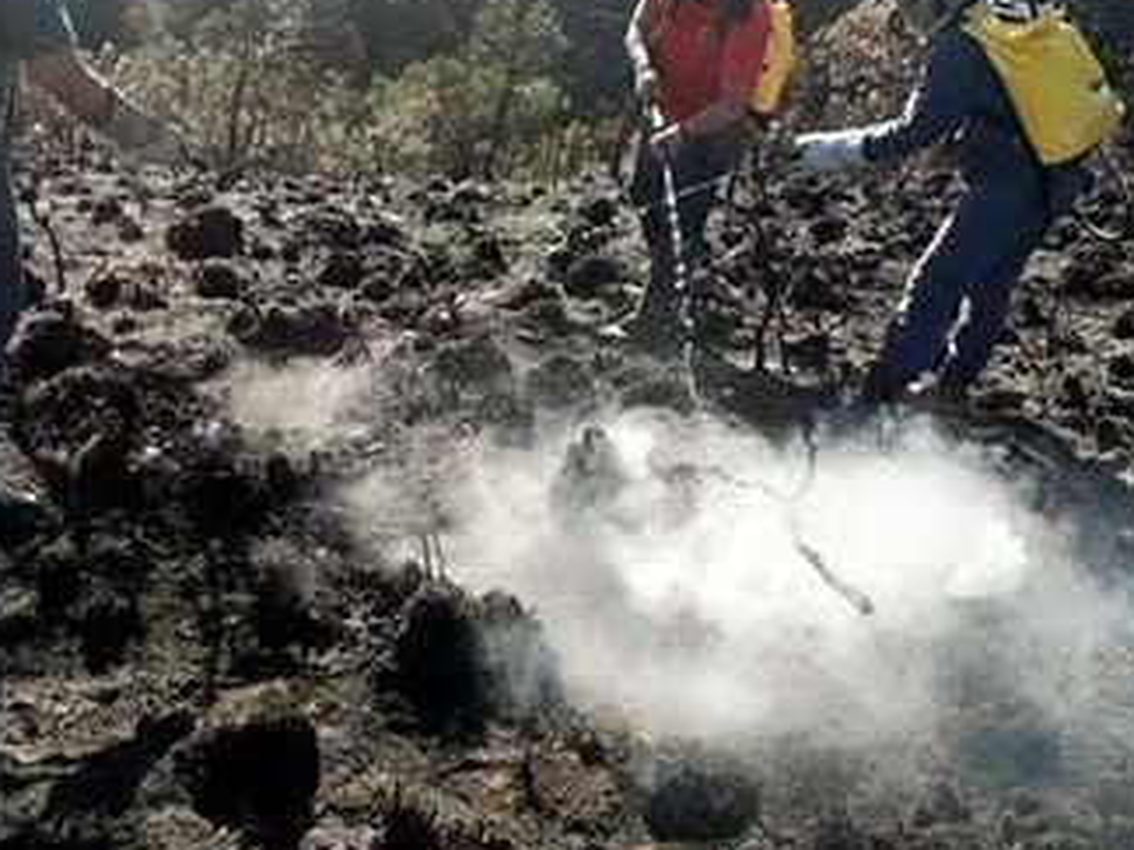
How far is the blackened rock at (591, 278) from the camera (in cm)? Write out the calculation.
Edge pixels: (563, 277), (621, 277)
Physical span ≈ 29.6 cm
Apparent span = 621 − 563 = 58 px
Focal length ≈ 1710 px
Distance = focal length × physical span ÷ apparent span = 1710 × 29.6 ÷ 58 = 872.7 cm
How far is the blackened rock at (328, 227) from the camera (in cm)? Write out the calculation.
Edge pixels: (304, 228), (362, 229)
Physical span ≈ 32.3 cm
Apparent span = √((362 − 304)² + (229 − 228)²) = 58 px
Distance = focal length × physical span ÷ apparent span = 1710 × 32.3 ÷ 58 = 952.3 cm
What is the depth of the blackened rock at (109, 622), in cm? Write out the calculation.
Edge pixels: (106, 583), (106, 670)
Physical span ≈ 24.5 cm
Apparent span = 670 − 583 = 87 px
Distance = focal length × physical span ÷ apparent span = 1710 × 24.5 ÷ 87 = 481.6 cm
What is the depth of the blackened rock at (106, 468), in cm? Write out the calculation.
Edge pixels: (100, 432), (100, 513)
Physical span ≈ 26.0 cm
Apparent span = 513 − 432 = 81 px
Distance = focal length × physical span ÷ apparent span = 1710 × 26.0 ÷ 81 = 548.9 cm
